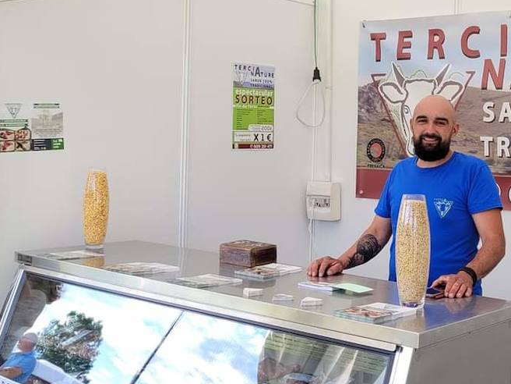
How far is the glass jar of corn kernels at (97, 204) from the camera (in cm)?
303.7
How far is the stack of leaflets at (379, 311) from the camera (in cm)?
203.9
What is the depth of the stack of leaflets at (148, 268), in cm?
263.1
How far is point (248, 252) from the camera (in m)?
2.742
